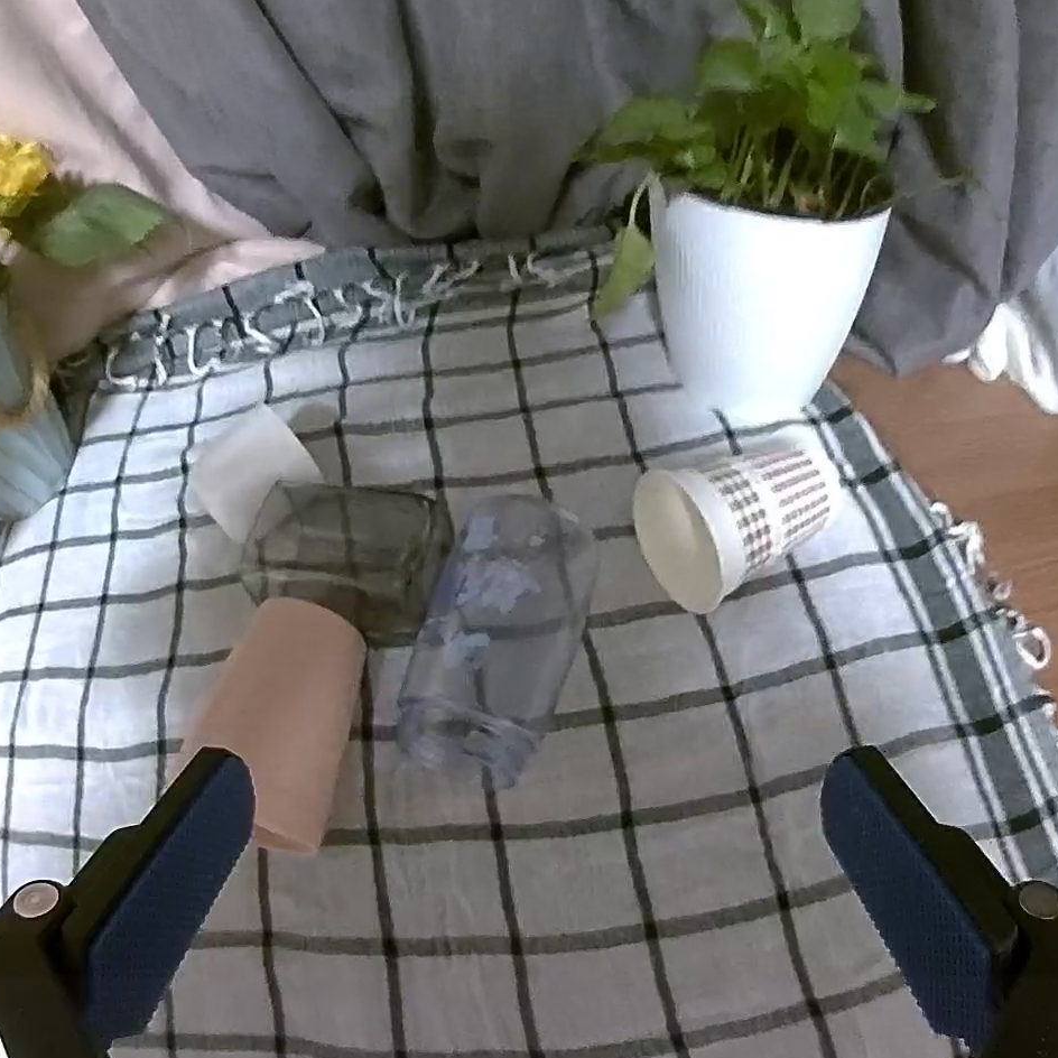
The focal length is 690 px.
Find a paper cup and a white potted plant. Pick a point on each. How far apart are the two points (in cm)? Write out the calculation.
Paper cup: at (708, 525), depth ≈ 30.1 cm
White potted plant: at (771, 185), depth ≈ 33.2 cm
Gap in the image plane ≈ 20.2 cm
Depth gap = 33.2 − 30.1 = 3.1 cm
Straight-line distance = √(gap in the image plane² + depth gap²) = √(20.2² + 3.1²) = 20.4 cm
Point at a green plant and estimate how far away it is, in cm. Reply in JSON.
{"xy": [734, 145], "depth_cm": 31.7}
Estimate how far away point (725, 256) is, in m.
0.324
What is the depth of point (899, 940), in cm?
7.5
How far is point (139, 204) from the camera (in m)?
0.383
